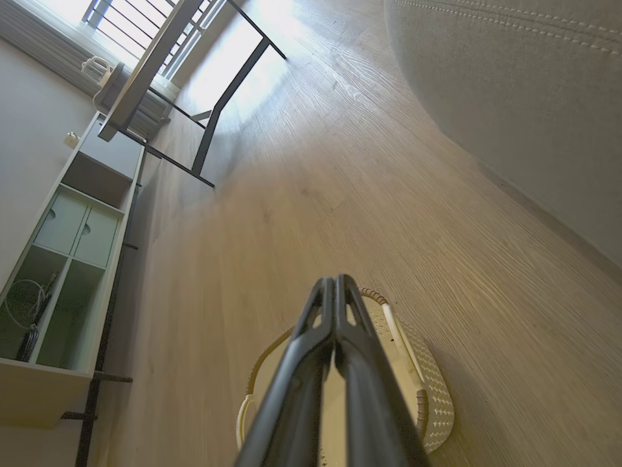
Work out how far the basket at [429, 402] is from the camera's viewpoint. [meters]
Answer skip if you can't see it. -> About 0.31 metres from the camera.
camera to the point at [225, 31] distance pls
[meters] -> 2.83 metres.
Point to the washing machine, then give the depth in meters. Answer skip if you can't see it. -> skip
